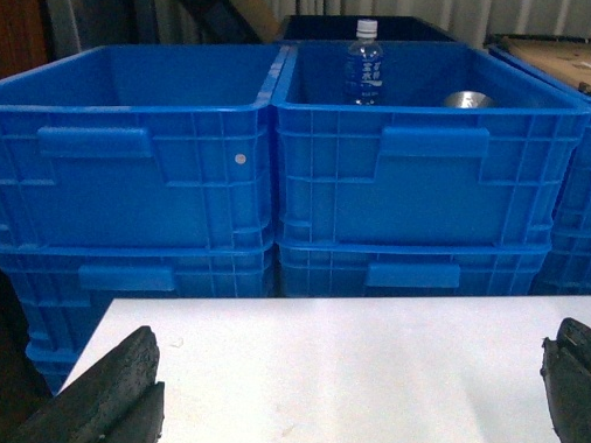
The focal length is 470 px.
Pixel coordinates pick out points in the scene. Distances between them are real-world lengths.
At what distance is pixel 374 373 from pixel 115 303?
0.289 metres

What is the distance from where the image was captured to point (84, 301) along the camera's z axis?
55.3 centimetres

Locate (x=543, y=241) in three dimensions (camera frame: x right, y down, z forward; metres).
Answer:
(0.278, 0.023, 0.516)

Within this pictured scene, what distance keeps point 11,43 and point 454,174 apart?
73.7 centimetres

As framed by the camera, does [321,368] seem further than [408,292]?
No

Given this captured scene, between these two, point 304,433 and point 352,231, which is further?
point 352,231

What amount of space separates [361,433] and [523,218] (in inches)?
11.49

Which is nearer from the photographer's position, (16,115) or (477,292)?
(16,115)

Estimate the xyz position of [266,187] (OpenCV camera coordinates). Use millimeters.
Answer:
(-30, -36, 504)

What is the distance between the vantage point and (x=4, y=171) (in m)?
0.476

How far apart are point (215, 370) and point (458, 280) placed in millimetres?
279

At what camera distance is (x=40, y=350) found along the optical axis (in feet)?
1.984

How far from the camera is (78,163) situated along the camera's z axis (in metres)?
0.464

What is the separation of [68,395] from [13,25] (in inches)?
34.64

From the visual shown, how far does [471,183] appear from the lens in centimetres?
48.1

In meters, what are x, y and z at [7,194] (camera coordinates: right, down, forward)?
(-0.292, -0.028, 0.490)

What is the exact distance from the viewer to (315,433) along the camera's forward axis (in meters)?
0.369

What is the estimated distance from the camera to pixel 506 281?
1.752 feet

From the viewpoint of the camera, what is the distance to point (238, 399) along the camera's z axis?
0.402 m

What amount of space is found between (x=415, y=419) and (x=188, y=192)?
29.7 centimetres

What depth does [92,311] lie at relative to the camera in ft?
1.842
